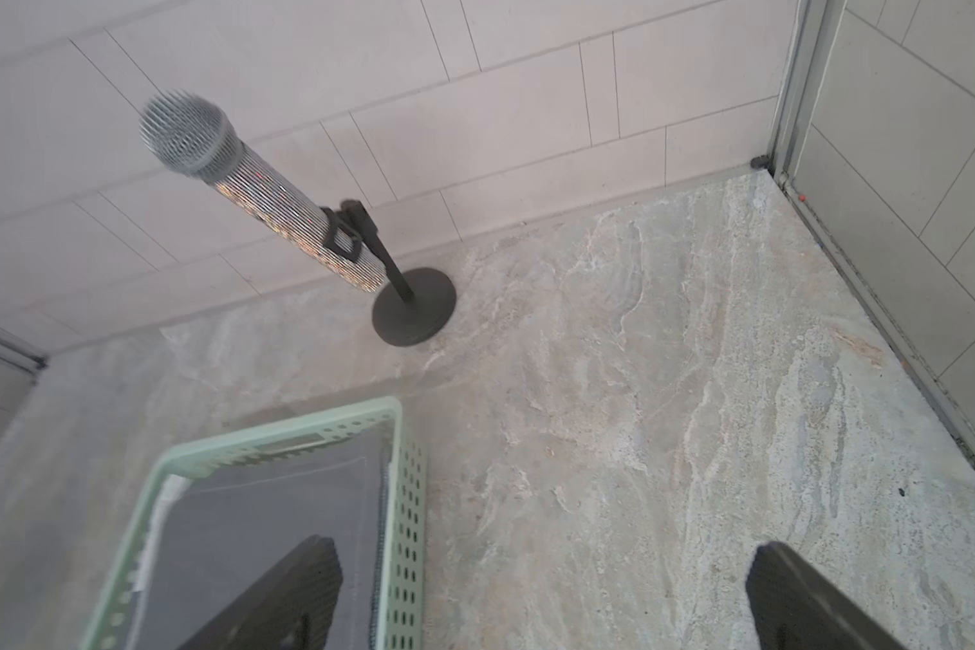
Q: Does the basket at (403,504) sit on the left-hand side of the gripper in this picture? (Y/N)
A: Y.
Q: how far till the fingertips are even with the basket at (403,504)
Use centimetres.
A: About 19.4 cm.
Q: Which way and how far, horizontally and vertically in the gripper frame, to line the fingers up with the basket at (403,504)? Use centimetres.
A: Left 12.2 cm, down 21.7 cm.
